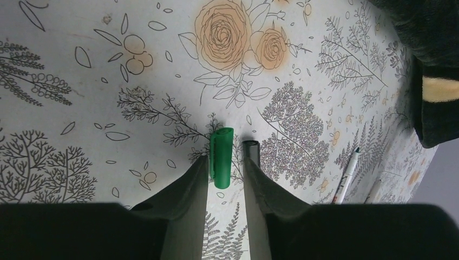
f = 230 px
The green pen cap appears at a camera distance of 15.3 centimetres.
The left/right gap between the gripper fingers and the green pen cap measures 0.4 centimetres left.
